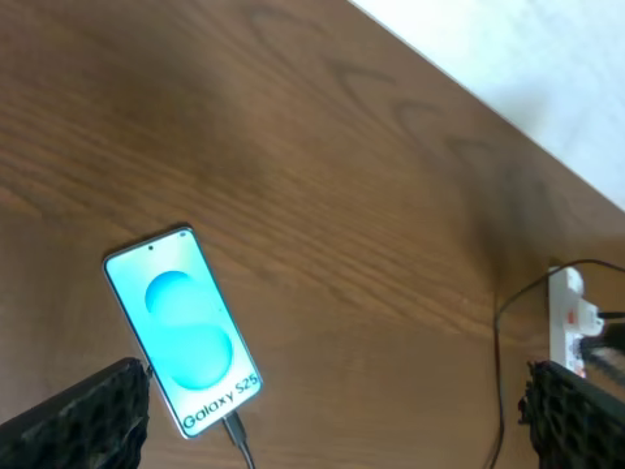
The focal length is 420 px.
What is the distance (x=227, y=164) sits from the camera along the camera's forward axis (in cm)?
37.4

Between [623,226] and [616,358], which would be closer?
[616,358]

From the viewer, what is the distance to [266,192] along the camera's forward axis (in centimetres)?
39.1

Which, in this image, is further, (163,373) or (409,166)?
(409,166)

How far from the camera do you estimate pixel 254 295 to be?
367 millimetres

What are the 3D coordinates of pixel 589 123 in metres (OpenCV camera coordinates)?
(0.431, -0.174, 0.630)

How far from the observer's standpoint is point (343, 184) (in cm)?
44.3

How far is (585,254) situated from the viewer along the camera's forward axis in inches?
28.96

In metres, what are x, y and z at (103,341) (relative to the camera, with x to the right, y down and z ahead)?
(-0.143, 0.074, 0.298)

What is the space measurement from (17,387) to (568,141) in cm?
78.2

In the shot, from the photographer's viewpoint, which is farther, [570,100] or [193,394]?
[570,100]

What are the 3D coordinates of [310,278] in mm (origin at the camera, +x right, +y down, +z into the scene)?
(-1, 41, 401)

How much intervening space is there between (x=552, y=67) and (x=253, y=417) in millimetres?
556

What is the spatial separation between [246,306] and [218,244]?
58 millimetres

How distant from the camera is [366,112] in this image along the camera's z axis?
1.578ft

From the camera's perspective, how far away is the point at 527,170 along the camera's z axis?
667 millimetres

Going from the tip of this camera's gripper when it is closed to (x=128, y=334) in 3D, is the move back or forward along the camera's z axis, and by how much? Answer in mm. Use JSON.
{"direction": "forward", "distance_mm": 213}

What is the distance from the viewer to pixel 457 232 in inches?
21.10

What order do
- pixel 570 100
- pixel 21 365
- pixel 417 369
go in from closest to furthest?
1. pixel 21 365
2. pixel 417 369
3. pixel 570 100

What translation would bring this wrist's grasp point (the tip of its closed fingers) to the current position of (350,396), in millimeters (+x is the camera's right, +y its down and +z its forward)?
(32, 121, 307)

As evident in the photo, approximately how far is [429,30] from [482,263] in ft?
1.010

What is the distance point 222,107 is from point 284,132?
0.064 meters

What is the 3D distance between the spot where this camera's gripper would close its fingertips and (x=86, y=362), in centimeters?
25.6

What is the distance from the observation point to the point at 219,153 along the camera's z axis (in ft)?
1.218

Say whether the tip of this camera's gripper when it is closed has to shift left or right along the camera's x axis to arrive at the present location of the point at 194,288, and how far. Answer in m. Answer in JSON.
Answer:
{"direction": "left", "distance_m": 0.095}

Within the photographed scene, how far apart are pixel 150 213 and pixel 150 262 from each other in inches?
1.58

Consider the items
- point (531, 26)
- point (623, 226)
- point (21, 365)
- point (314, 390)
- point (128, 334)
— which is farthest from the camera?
point (623, 226)
